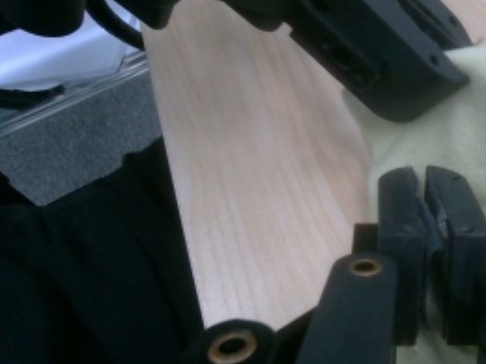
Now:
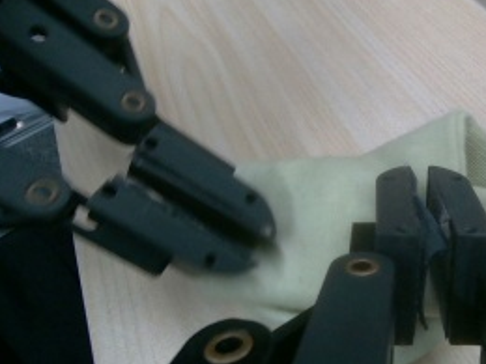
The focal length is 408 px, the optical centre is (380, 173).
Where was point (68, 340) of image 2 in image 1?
[137, 311]
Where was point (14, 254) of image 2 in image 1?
[84, 216]
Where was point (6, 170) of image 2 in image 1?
moved
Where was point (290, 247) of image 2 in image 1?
hidden
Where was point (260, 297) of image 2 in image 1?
hidden
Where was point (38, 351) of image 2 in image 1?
[108, 319]
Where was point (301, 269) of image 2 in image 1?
hidden
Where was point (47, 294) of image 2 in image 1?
[117, 260]
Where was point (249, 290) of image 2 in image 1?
hidden
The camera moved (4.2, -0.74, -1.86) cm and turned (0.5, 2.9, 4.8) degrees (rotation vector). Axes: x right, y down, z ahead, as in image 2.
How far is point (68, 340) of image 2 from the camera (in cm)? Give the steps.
Same point in image 1: (137, 311)
Lens distortion: small
Corrected for the turn = (137, 311) rotated by (-0.5, -2.9, -4.8) degrees = (120, 341)
Disparity in x = 120 - 68 = 52 px
Pixels from centre = 120 - 380 = -260 px
Depth = (focal length × move right - pixels from centre × move ahead) / disparity = (408 × 4.2 - (-260) × (-1.86)) / 52 = (1713.6 - 483.6) / 52 = 1230 / 52 = 23.7 cm
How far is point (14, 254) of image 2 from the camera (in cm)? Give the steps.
Same point in image 1: (84, 216)
Lens distortion: small
Corrected for the turn = (84, 216) rotated by (-0.5, -2.9, -4.8) degrees = (56, 248)
Disparity in x = 56 - 14 = 42 px
Pixels from centre = 56 - 380 = -324 px
Depth = (focal length × move right - pixels from centre × move ahead) / disparity = (408 × 4.2 - (-324) × (-1.86)) / 42 = (1713.6 - 602.64) / 42 = 1110.96 / 42 = 26.5 cm
